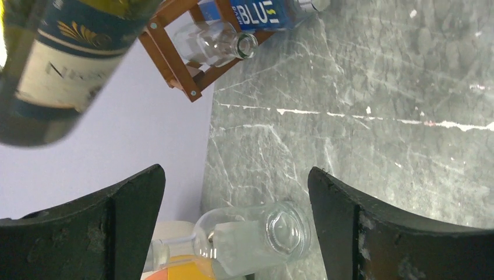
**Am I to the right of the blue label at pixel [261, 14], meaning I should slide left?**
nope

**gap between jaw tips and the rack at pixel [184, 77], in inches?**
approx. 10.1 in

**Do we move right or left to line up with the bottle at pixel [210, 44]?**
left

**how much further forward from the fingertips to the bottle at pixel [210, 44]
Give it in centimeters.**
approx. 25.4 cm

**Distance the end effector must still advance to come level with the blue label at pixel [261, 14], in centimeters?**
approx. 28.7 cm

